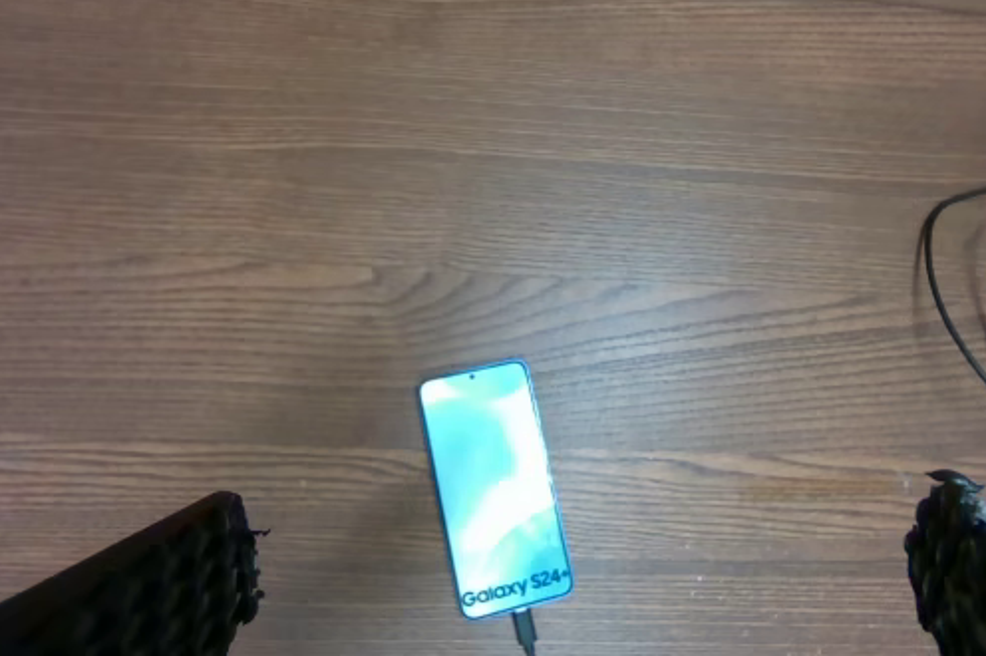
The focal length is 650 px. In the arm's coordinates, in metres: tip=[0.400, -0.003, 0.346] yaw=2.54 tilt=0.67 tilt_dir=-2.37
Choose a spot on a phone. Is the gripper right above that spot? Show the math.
Phone: at (480, 418)
Going straight down, the gripper lands at: (481, 448)
Gap right in the image ≈ -0.002 m
Gap up in the image ≈ 0.019 m
Image right, in the arm's axes = (cos(yaw), sin(yaw)) = (cos(2.54), sin(2.54)) = (-0.824, 0.566)
Image up, in the arm's axes = (-sin(yaw), cos(yaw)) = (-0.566, -0.824)
Move = gap right × image right + gap up × image up = -0.002 × (-0.824, 0.566) + 0.019 × (-0.566, -0.824) = (-0.009, -0.017) m
Target = tip + move = (0.400, -0.003) + (-0.009, -0.017) = (0.391, -0.020) m
Distance to move = √((-0.009)² + (-0.017)²) = 0.019 m
Lined up (within 0.02 m)? 0.019 < 0.02, so yes
